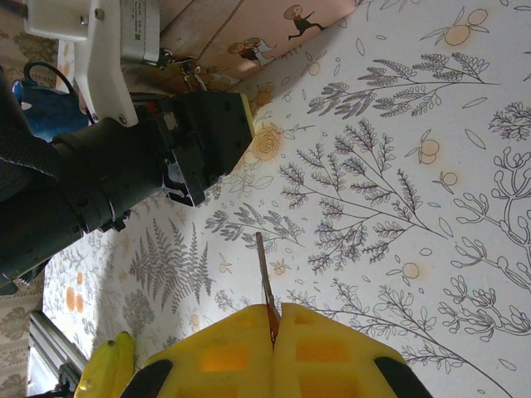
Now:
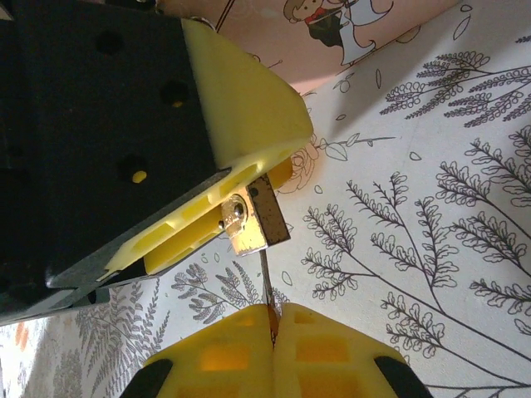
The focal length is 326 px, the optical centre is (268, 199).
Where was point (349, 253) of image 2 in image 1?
[303, 184]
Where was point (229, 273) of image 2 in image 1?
[242, 210]
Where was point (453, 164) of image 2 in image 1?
[339, 136]
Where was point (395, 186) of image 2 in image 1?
[318, 149]
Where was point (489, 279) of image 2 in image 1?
[356, 183]
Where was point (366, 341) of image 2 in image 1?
on the gripper
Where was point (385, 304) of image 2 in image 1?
[321, 203]
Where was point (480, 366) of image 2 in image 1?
[356, 216]
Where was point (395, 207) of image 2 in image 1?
[319, 159]
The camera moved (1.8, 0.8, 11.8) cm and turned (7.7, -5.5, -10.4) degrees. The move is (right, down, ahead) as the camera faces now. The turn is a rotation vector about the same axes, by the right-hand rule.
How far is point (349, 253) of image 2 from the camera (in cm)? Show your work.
Match in image 1: (303, 184)
Lens distortion: small
With the camera's turn undone = (303, 184) rotated by (-7.7, 5.5, 10.4) degrees = (333, 237)
Disparity in x = 333 - 349 = -16 px
Pixels from centre = 333 - 268 = 65 px
Depth = (focal length · move right - pixels from centre · move ahead) / disparity = (326 · 1.8 - 65 · 11.8) / (-16) = (586.8 - 767) / (-16) = -180.2 / (-16) = 11.3 cm
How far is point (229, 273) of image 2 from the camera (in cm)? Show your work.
Match in image 1: (242, 210)
Lens distortion: small
With the camera's turn undone = (242, 210) rotated by (-7.7, 5.5, 10.4) degrees = (268, 252)
Disparity in x = 268 - 229 = 39 px
Pixels from centre = 268 - 268 = 0 px
Depth = (focal length · move right - pixels from centre · move ahead) / disparity = (326 · 1.8 - 0 · 11.8) / 39 = (586.8 - 0) / 39 = 586.8 / 39 = 15.0 cm
